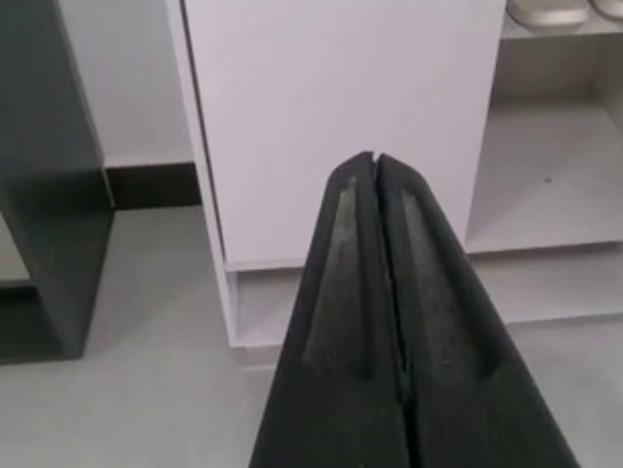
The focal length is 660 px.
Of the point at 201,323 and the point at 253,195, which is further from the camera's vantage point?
the point at 201,323

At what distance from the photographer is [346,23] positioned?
0.493m

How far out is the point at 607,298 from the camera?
30.27 inches

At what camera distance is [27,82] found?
0.644 m

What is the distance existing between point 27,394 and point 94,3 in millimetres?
439

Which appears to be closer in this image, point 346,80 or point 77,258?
point 346,80

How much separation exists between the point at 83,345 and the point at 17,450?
13.0 cm

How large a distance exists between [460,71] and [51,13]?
1.487 feet

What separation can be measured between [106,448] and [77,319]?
0.147m

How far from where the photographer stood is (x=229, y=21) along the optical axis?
48.1cm

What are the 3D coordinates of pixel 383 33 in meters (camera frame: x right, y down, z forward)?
(0.054, -0.152, 0.502)

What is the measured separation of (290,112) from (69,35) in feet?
1.202

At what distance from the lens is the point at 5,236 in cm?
60.9

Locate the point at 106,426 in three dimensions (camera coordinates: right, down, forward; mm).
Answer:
(-218, 203, 718)

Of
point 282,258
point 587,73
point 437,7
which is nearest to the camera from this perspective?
point 437,7

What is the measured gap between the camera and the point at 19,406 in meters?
0.733

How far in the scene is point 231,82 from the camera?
0.517 m

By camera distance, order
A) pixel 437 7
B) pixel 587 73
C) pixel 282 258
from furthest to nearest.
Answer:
pixel 587 73, pixel 282 258, pixel 437 7

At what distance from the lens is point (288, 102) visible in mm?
536

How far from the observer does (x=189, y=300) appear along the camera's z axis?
2.717ft

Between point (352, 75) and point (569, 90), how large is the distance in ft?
1.478

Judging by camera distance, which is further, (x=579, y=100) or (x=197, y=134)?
(x=579, y=100)

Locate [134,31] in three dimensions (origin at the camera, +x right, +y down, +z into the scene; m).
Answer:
(-0.207, -0.235, 0.770)
